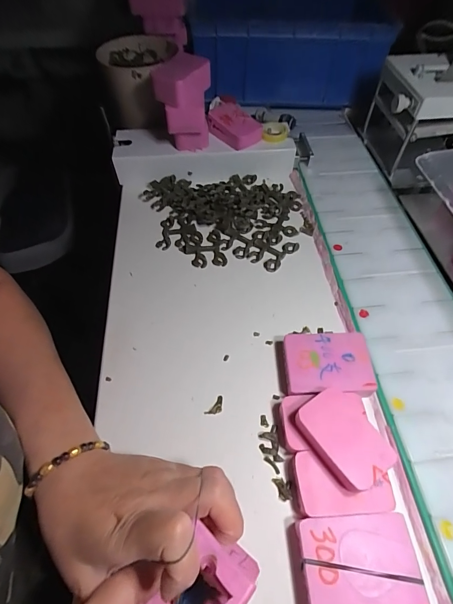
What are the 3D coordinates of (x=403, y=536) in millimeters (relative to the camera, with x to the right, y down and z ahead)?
(126, 167, 238)

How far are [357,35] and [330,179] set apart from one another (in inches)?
9.05

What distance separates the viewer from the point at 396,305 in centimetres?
36.1

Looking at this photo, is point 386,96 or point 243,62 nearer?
point 386,96

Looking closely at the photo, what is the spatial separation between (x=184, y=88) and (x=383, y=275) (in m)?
0.325

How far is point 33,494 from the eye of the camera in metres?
0.233

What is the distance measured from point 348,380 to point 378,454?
0.066 metres

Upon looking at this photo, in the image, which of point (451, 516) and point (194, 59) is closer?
point (451, 516)

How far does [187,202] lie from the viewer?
456 mm

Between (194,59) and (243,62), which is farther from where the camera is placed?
(243,62)

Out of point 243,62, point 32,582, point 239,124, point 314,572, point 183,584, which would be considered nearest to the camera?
point 183,584

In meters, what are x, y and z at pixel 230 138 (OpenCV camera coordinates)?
(0.005, -0.234, 0.479)

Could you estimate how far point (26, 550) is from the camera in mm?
250

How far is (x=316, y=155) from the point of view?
1.701 ft

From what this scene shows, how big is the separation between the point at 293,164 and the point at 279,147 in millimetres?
34

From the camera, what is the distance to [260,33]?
0.546m

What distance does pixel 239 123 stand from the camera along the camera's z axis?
473 millimetres

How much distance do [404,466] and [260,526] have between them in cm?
12.8

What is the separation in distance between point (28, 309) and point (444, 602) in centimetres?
41.9

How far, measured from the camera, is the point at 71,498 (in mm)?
218

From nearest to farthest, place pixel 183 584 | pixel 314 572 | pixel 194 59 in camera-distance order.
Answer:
1. pixel 183 584
2. pixel 314 572
3. pixel 194 59

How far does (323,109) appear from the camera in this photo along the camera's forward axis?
63.9 cm

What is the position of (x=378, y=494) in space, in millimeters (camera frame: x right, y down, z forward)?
(116, 147, 254)
